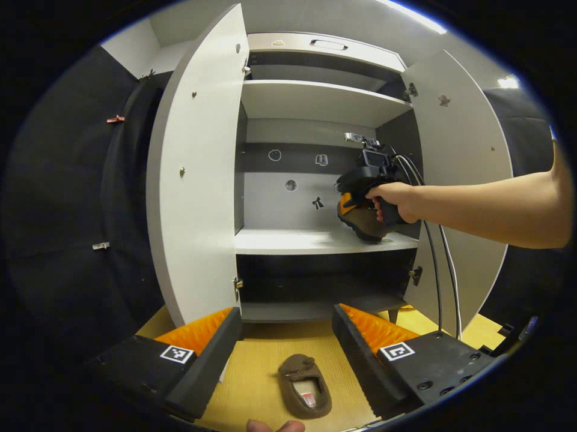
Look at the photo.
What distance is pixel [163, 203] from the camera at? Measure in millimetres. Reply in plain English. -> The camera sees pixel [163, 203] at a depth of 126 mm.
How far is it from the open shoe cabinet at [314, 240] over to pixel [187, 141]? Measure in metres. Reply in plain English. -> The Euclidean distance from the open shoe cabinet at [314, 240] to pixel [187, 141] measures 0.378 m.
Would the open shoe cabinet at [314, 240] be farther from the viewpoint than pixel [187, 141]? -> yes
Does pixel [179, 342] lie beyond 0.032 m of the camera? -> yes
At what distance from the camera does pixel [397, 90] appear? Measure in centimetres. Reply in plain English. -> From where the picture was taken, pixel [397, 90] is about 42.4 cm away.
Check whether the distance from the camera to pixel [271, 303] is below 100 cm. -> yes
